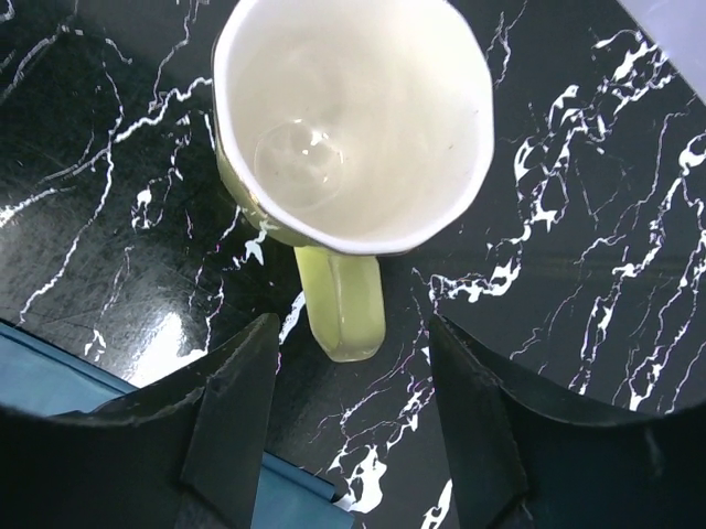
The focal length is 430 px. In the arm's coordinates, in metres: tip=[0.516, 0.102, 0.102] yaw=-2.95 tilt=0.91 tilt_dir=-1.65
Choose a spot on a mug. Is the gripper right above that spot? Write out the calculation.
Mug: at (354, 104)
Where the gripper would land: (352, 325)
Offset right in the picture ~ 0.012 m
Offset up in the picture ~ 0.087 m
Picture right, in the arm's axes = (cos(yaw), sin(yaw)) = (cos(-2.95), sin(-2.95)) = (-0.982, -0.190)
Picture up, in the arm's axes = (-sin(yaw), cos(yaw)) = (0.190, -0.982)
Move = offset right * picture right + offset up * picture up = 0.012 * (-0.982, -0.190) + 0.087 * (0.190, -0.982) = (0.005, -0.088) m
Target = tip + move = (0.516, 0.102) + (0.005, -0.088) = (0.521, 0.014) m
Length of the move = sqrt(0.005**2 + (-0.088)**2) = 0.088 m
Lined up (within 0.02 m)? 0.088 >= 0.02, so no
